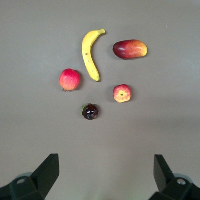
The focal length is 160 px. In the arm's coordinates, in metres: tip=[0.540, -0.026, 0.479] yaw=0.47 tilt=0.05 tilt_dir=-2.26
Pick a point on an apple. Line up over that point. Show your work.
Apple: at (122, 93)
Where the gripper would land: (119, 104)
Offset right in the picture ≈ 0.013 m
Offset up in the picture ≈ 0.046 m
Picture right, in the arm's axes = (cos(yaw), sin(yaw)) = (cos(0.47), sin(0.47)) = (0.892, 0.453)
Picture up, in the arm's axes = (-sin(yaw), cos(yaw)) = (-0.453, 0.892)
Move = offset right × picture right + offset up × picture up = 0.013 × (0.892, 0.453) + 0.046 × (-0.453, 0.892) = (-0.009, 0.047) m
Goal = tip + move = (0.540, -0.026) + (-0.009, 0.047) = (0.531, 0.021) m
Length of the move = √((-0.009)² + 0.047²) = 0.048 m
Lined up before moving (within 0.02 m)? 0.048 ≥ 0.02, so no
